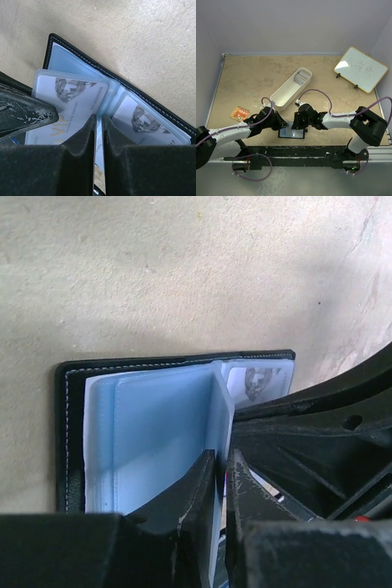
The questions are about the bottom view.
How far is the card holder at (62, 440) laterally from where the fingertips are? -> 61mm left, approximately.
